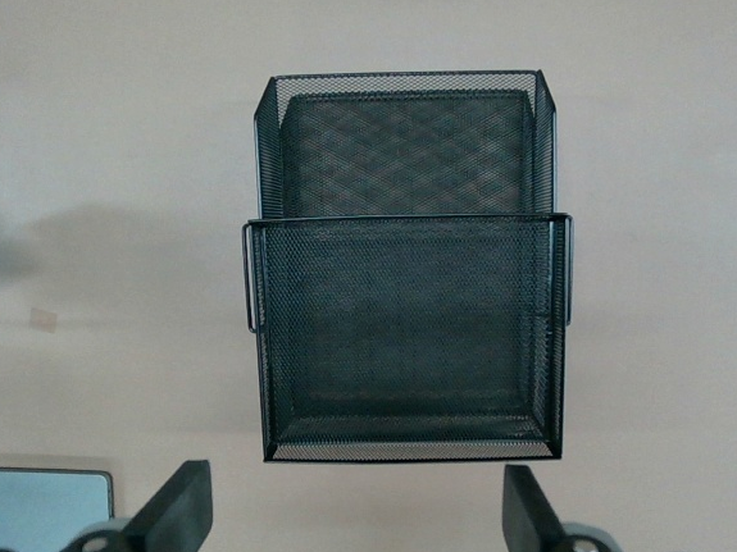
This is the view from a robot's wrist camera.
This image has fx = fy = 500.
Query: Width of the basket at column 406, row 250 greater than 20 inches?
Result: no
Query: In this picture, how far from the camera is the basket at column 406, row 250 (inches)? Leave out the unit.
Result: 21.1
